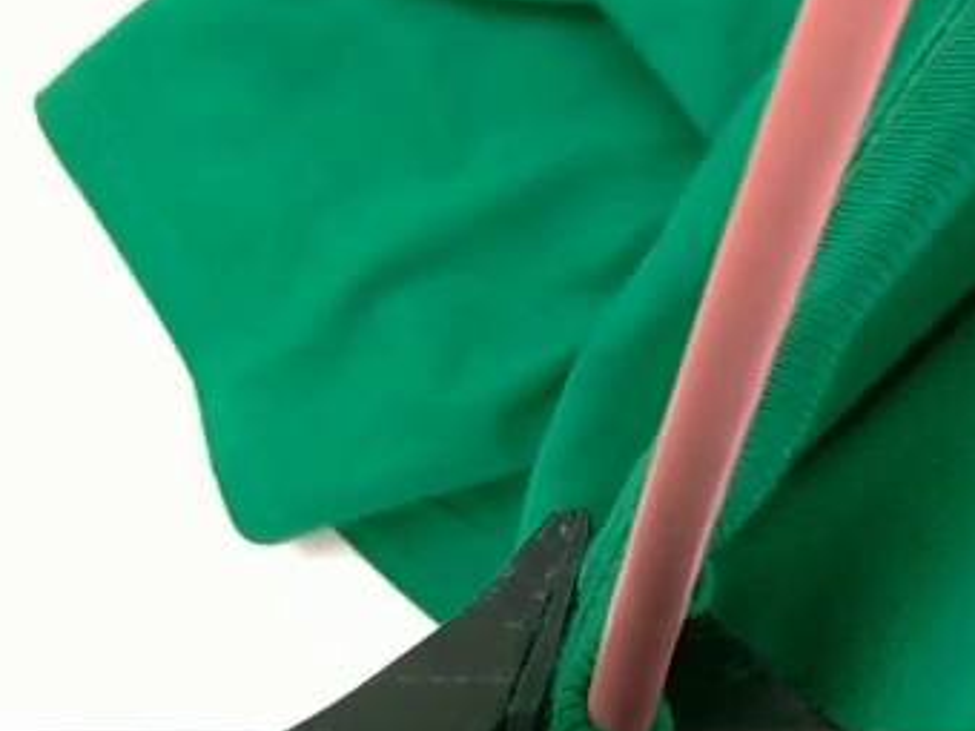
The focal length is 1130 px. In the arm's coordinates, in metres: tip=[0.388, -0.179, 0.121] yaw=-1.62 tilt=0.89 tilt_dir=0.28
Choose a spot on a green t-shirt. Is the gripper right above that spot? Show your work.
Green t-shirt: pixel (434, 273)
Spot straight below the gripper: (798, 448)
Offset right in the picture ≈ -0.088 m
Offset up in the picture ≈ 0.041 m
Picture right, in the arm's axes = (cos(yaw), sin(yaw)) = (cos(-1.62), sin(-1.62)) = (-0.049, -0.999)
Picture up, in the arm's axes = (-sin(yaw), cos(yaw)) = (0.999, -0.049)
Move = offset right × picture right + offset up × picture up = -0.088 × (-0.049, -0.999) + 0.041 × (0.999, -0.049) = (0.045, 0.086) m
Target = tip + move = (0.388, -0.179) + (0.045, 0.086) = (0.433, -0.093) m
Length of the move = √(0.045² + 0.086²) = 0.097 m
Lined up (within 0.02 m)? 0.097 ≥ 0.02, so no
